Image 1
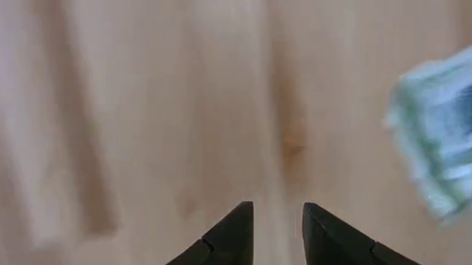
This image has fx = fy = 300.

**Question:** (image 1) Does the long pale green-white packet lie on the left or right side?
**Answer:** Right.

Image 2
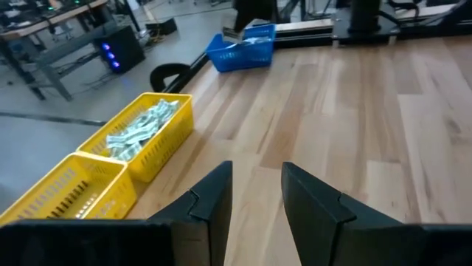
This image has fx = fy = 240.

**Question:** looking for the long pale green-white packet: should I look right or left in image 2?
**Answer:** Left.

